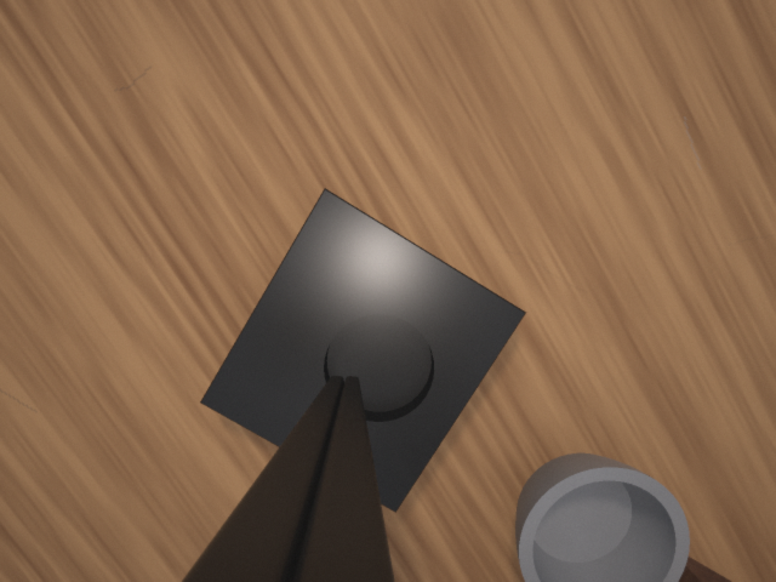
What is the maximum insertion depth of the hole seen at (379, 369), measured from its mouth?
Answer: about 0.8 cm
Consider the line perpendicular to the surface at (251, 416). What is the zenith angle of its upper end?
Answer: about 0 deg
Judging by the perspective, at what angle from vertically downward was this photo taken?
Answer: about 7 deg
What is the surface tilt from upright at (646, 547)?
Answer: about 16 deg
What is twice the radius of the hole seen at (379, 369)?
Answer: about 3.5 cm
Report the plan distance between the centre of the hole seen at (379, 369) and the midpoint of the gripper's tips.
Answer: about 0.9 cm
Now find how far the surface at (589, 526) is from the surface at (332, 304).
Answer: about 12.4 cm
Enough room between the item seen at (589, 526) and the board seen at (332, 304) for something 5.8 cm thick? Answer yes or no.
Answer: no
